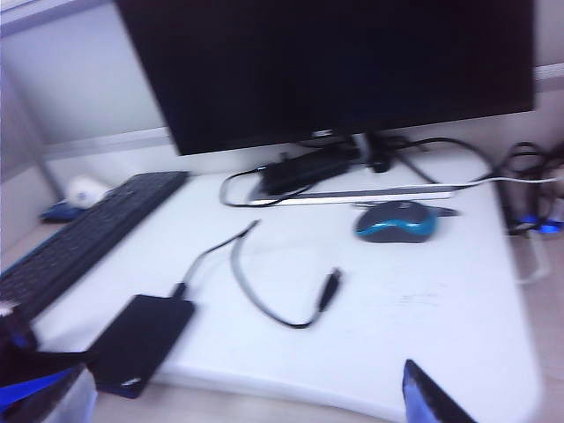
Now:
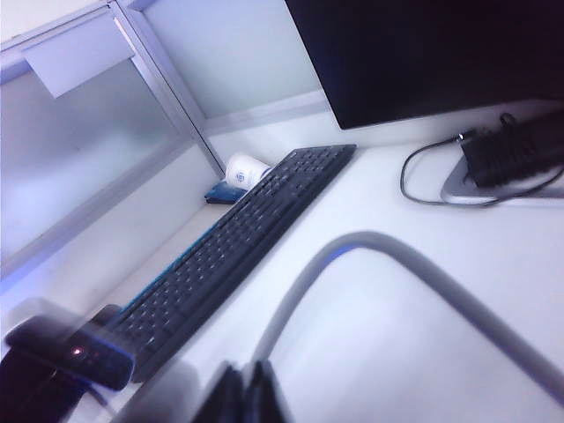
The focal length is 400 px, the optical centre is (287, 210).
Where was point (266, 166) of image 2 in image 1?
[109, 187]
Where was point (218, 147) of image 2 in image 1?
[59, 170]
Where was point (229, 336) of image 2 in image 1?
[82, 301]
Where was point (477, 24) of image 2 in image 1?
[262, 94]
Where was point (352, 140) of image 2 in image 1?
[186, 167]
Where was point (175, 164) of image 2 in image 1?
[11, 183]
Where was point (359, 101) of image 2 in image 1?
[191, 135]
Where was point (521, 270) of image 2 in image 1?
[284, 234]
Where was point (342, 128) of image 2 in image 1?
[180, 155]
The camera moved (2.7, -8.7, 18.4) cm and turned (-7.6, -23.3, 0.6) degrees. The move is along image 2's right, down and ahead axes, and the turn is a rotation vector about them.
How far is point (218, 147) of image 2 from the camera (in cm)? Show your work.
In image 1: (59, 170)
Lens distortion: small
Corrected for the turn = (59, 170) rotated by (7.6, 23.3, -0.6) degrees = (239, 125)
Shift in y = 125 − 147 = -22 px
Pixels from centre = 125 − 210 = -85 px
Depth = (focal length × move down − pixels from centre × move ahead) ÷ shift = (400 × (-8.7) − (-85) × 18.4) ÷ (-22) = (-3480 − (-1564)) ÷ (-22) = -1916 ÷ (-22) = 87.1 cm
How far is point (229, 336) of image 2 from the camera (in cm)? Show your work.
In image 1: (82, 301)
Lens distortion: small
Corrected for the turn = (82, 301) rotated by (7.6, 23.3, -0.6) degrees = (263, 240)
Shift in y = 240 − 336 = -96 px
Pixels from centre = 240 − 210 = 30 px
Depth = (focal length × move down − pixels from centre × move ahead) ÷ shift = (400 × (-8.7) − 30 × 18.4) ÷ (-96) = (-3480 − 552) ÷ (-96) = -4032 ÷ (-96) = 42.0 cm
